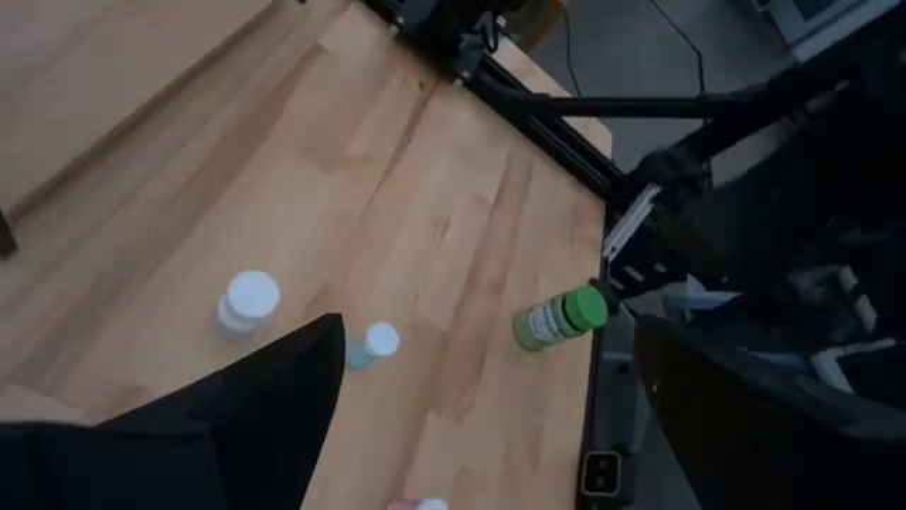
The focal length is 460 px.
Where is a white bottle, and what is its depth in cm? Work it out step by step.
Position in the image: (247, 305)
Edges: (229, 285), (264, 320)
Size in pixels = √((264 − 229)² + (320 − 285)²) = 49 px
Physical size ≈ 3.2 cm
Depth = focal length × physical size / size in pixels = 460 × 3.2 / 49 = 30.0 cm
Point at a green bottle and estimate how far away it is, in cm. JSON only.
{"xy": [571, 313], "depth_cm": 46.0}
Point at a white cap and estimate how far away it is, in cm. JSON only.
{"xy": [382, 339], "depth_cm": 35.4}
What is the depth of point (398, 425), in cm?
40.0
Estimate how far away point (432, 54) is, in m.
0.617
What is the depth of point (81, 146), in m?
0.302
